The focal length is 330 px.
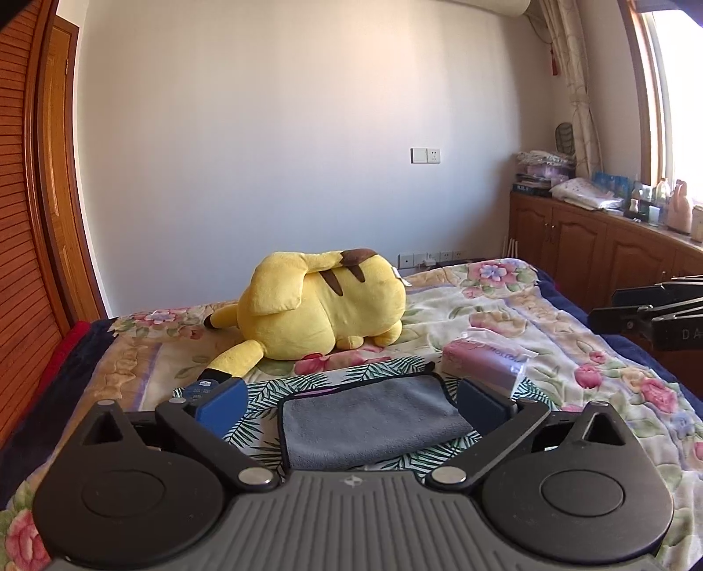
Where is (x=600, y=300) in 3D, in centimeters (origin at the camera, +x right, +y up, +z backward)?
(115.6, 1.8, -122.8)

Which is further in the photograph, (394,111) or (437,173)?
(437,173)

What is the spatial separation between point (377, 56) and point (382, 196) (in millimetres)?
790

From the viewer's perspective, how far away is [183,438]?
0.071 m

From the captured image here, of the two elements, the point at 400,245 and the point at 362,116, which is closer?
the point at 362,116

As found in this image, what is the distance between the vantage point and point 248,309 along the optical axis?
635mm

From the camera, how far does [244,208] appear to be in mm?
1537

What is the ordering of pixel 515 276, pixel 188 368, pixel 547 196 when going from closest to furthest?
1. pixel 188 368
2. pixel 515 276
3. pixel 547 196

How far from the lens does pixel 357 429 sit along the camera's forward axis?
0.478 metres

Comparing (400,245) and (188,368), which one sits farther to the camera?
(400,245)

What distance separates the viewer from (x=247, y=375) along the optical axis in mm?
636

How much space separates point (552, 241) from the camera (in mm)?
1507

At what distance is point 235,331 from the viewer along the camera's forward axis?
0.817 meters

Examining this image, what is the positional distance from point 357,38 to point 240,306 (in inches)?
59.73

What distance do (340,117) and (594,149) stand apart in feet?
4.644

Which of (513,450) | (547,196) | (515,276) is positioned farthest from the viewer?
(547,196)

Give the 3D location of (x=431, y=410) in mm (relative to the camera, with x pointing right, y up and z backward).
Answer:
(122, -171, -499)

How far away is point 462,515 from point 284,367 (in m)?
0.648

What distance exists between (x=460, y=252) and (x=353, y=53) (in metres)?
1.295

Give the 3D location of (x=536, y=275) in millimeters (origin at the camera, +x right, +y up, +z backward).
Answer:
(638, 102, -1027)

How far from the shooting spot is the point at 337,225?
168.1cm

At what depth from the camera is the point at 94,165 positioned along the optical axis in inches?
47.58

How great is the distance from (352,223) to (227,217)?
65.4 centimetres
